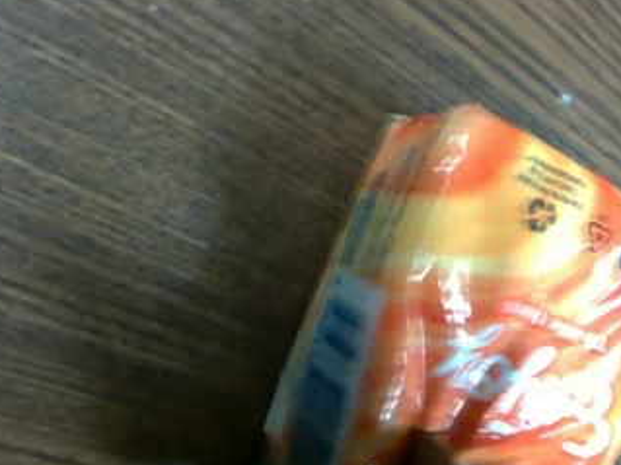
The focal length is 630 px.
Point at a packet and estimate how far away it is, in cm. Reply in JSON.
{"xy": [511, 294], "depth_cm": 8.3}
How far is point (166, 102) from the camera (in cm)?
8.7
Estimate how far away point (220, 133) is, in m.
0.091
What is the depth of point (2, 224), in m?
0.080
